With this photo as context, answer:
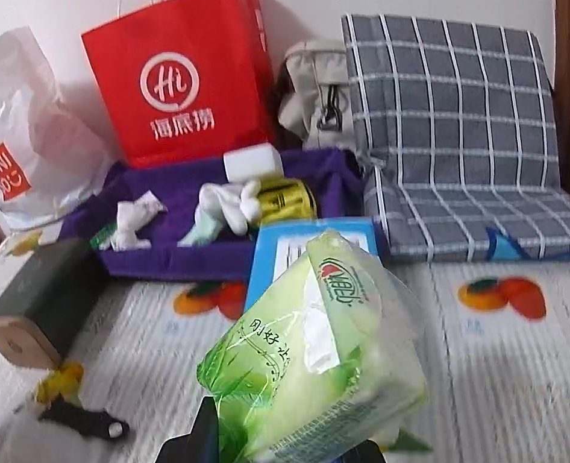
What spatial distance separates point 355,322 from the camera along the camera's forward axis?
73mm

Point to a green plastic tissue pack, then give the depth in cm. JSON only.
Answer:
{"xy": [317, 362], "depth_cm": 7.4}

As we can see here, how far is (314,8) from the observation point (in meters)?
0.493

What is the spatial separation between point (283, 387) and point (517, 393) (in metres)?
0.210

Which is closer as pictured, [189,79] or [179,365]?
[179,365]

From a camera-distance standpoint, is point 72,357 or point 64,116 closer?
point 72,357

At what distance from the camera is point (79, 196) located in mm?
515

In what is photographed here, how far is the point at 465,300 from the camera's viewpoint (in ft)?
0.901

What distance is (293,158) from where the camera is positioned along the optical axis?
479 millimetres

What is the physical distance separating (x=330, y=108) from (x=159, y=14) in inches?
10.15

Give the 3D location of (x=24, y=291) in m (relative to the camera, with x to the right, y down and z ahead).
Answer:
(-0.236, 0.042, 0.276)

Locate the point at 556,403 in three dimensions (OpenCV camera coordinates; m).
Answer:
(0.190, 0.104, 0.185)

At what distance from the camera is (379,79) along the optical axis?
0.379m

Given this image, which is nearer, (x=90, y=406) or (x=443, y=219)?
(x=90, y=406)

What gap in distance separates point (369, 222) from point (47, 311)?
27.8cm

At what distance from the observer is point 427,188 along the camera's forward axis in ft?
1.342

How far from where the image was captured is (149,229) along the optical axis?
1.430 feet

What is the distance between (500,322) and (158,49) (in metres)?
0.493
